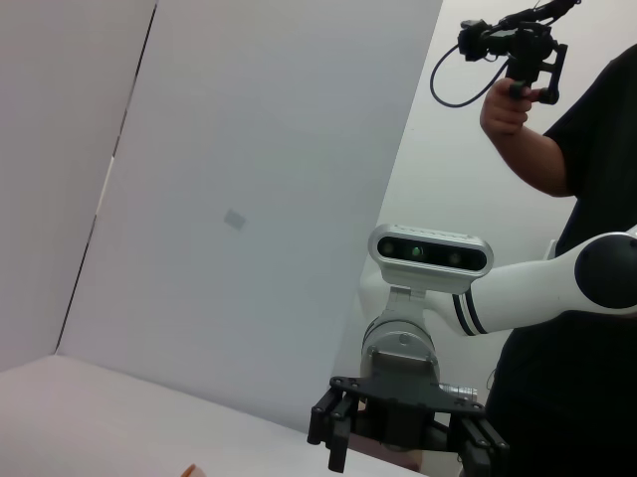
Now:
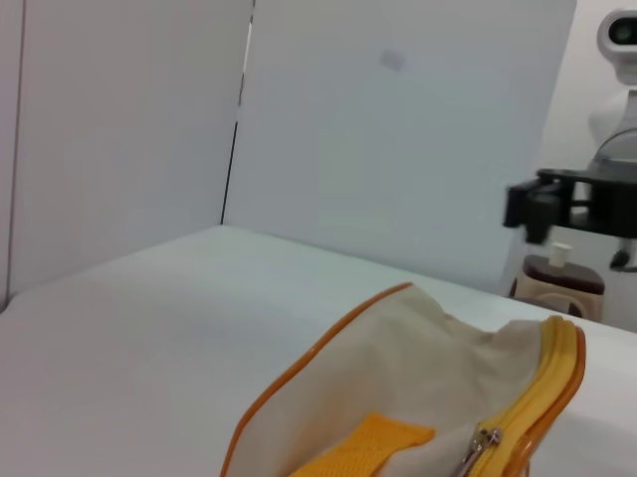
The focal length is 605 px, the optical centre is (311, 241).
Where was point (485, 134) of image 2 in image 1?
[308, 292]
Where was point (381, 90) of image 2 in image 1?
[223, 244]
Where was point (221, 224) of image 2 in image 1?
[54, 353]
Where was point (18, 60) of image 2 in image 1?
out of view
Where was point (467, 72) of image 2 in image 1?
[296, 238]
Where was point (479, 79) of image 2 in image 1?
[306, 245]
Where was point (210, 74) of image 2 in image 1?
[61, 215]
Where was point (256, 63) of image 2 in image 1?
[109, 205]
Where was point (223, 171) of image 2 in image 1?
[63, 302]
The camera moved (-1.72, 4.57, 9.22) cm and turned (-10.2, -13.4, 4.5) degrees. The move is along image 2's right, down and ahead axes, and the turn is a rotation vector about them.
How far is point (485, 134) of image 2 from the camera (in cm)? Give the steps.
In image 1: (308, 292)
Lens distortion: small
Without the rotation = (308, 292) rotated by (10.2, 13.4, -4.5) degrees = (452, 178)
Disparity in y = 178 - 134 = 44 px
Pixels from centre = 178 - 241 = -63 px
Depth = (focal length * move down - pixels from centre * move ahead) / disparity = (605 * 4.57 - (-63) * 9.22) / 44 = (2764.85 - (-580.86)) / 44 = 3345.71 / 44 = 76.0 cm
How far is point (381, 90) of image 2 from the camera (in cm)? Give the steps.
In image 1: (223, 244)
Lens distortion: small
Without the rotation = (223, 244) rotated by (10.2, 13.4, -4.5) degrees = (361, 137)
Disparity in y = 137 - 90 = 47 px
Pixels from centre = 137 - 241 = -104 px
Depth = (focal length * move down - pixels from centre * move ahead) / disparity = (605 * 4.57 - (-104) * 9.22) / 47 = (2764.85 - (-958.88)) / 47 = 3723.73 / 47 = 79.2 cm
